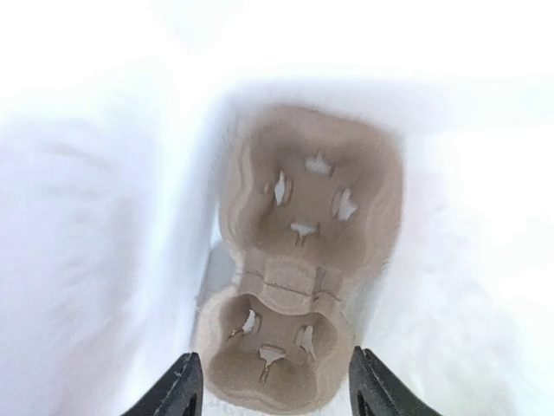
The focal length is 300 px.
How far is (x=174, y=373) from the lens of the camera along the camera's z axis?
7.4 cm

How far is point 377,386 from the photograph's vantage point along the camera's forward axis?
0.069 meters
